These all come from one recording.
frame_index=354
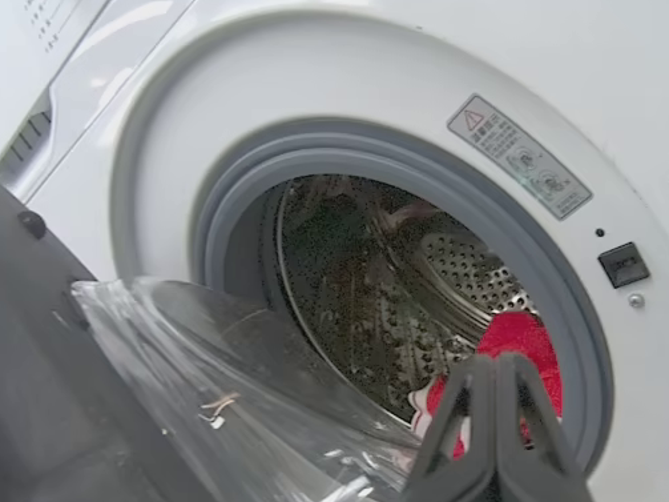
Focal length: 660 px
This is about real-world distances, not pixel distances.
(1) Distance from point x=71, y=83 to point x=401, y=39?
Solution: 26 cm
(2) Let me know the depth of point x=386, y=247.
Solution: 77 cm
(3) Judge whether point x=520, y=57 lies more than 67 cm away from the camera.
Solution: No
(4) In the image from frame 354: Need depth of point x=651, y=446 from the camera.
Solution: 38 cm
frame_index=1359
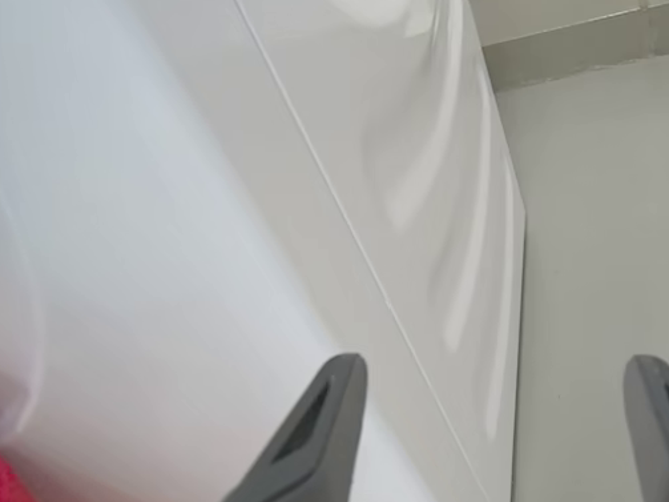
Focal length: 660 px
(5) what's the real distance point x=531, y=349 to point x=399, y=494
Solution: 28 cm
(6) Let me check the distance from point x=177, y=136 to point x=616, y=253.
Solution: 51 cm
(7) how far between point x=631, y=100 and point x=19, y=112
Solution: 75 cm
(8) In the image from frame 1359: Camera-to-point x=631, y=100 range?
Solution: 78 cm
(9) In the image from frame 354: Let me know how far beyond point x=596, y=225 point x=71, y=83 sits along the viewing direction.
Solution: 16 cm
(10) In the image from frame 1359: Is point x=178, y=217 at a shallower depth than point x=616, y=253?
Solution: Yes
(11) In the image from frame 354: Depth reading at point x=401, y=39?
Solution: 34 cm
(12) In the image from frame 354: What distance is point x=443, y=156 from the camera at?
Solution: 37 cm
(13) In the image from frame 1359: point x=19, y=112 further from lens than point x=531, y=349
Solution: No
